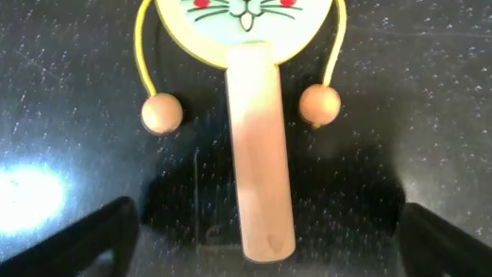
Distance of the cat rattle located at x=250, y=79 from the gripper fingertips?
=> 4.3 centimeters
